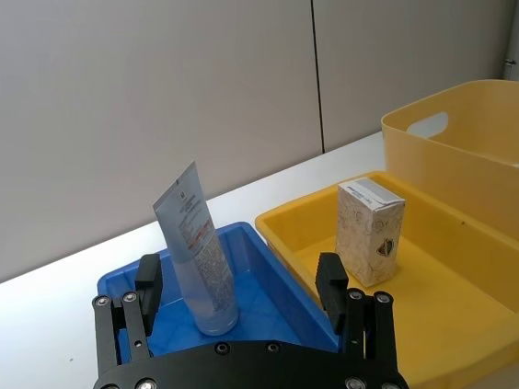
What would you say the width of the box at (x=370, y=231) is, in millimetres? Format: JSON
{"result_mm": 70}
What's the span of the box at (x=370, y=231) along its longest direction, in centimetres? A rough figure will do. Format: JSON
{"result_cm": 11}
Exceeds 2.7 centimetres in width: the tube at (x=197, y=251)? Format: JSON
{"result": true}
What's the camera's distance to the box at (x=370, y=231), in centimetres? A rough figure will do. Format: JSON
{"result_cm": 35}
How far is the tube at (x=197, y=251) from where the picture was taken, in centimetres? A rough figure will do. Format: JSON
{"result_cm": 31}
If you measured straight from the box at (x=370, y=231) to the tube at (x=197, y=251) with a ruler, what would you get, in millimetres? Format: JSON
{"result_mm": 170}
